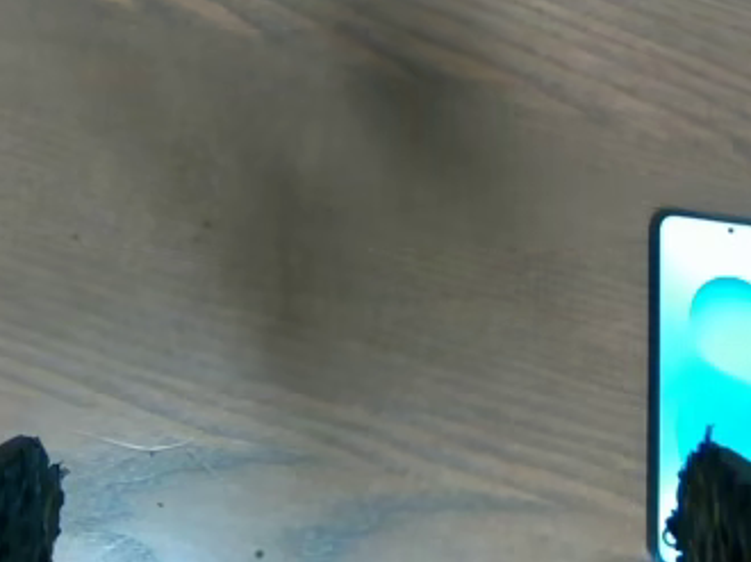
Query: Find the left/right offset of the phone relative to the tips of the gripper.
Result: Roughly 16.4 centimeters to the right.
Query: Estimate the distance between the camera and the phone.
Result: 34.0 centimeters from the camera.
